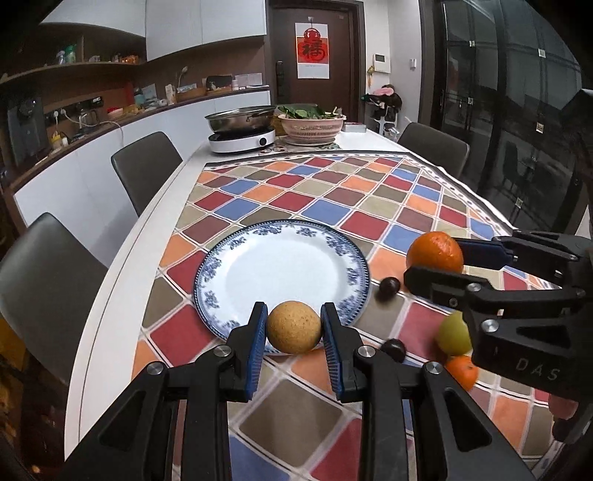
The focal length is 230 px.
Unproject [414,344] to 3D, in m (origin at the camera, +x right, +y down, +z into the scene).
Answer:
(0.128, 0.098, 0.204)

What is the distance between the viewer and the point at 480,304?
71 mm

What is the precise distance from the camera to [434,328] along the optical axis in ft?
0.703

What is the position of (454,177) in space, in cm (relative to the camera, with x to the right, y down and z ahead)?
(54.7, -25.5, 60.4)

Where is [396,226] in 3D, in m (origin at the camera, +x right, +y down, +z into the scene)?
(0.177, -0.044, 0.364)

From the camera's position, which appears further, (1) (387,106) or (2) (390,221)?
(1) (387,106)

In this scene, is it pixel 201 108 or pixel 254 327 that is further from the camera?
pixel 201 108

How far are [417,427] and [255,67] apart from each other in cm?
230.8

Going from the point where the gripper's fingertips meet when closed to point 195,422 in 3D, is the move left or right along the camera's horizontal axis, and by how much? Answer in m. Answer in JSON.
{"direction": "left", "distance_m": 0.026}

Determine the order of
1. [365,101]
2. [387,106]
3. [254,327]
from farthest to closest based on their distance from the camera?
[365,101] > [387,106] > [254,327]

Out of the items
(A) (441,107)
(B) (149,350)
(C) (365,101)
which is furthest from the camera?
(C) (365,101)

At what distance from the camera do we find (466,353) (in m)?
0.164

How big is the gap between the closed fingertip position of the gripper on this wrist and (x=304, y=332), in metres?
0.029

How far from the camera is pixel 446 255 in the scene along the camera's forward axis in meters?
0.115

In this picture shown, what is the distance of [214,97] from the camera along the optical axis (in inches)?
57.60

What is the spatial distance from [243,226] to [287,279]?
5.76 inches

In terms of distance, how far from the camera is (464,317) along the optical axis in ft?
0.272

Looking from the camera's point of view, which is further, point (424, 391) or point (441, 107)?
point (441, 107)

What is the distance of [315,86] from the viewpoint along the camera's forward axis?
1.885 meters

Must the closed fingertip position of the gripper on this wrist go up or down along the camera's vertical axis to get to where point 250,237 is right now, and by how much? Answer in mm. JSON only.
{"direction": "up", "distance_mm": 56}

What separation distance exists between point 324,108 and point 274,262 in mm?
2357

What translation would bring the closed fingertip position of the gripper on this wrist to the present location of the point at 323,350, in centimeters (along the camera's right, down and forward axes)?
(2.9, 6.4, 8.0)

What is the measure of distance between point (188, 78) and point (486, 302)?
2.365m

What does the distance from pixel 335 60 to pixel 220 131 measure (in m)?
1.971

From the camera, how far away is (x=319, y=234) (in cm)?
33.5

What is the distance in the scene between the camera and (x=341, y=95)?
1.969m

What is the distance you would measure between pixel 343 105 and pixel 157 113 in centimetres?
182.5
